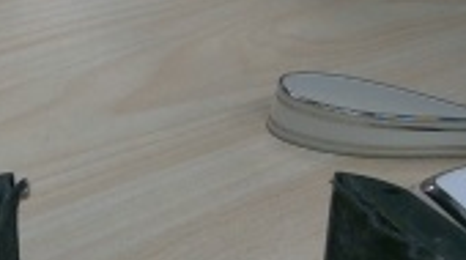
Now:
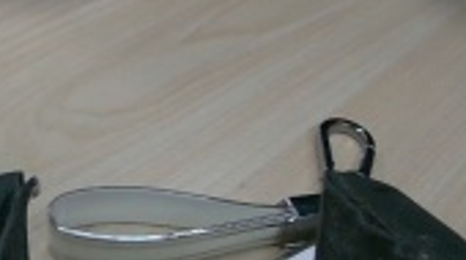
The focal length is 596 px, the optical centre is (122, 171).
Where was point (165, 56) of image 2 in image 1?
[367, 10]
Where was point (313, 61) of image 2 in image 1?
out of view
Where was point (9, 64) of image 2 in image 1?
out of view
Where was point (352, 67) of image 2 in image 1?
out of view
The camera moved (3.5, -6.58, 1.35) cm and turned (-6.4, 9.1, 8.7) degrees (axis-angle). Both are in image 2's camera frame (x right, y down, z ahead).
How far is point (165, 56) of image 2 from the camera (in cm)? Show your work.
In image 1: (367, 10)
Lens distortion: small
Without the rotation = (367, 10) rotated by (6.4, -9.1, -8.7) degrees = (239, -83)
Parallax in y = -83 - 56 = -139 px
Pixels from centre = -83 - 171 = -254 px
Depth = (focal length * move down - pixels from centre * move ahead) / parallax = (596 * (-6.58) - (-254) * 1.35) / (-139) = (-3921.68 - (-342.9)) / (-139) = -3578.78 / (-139) = 25.7 cm
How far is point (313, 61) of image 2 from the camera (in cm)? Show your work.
In image 1: out of view, so can't triangulate
Depth by eye ≈ 26.0 cm
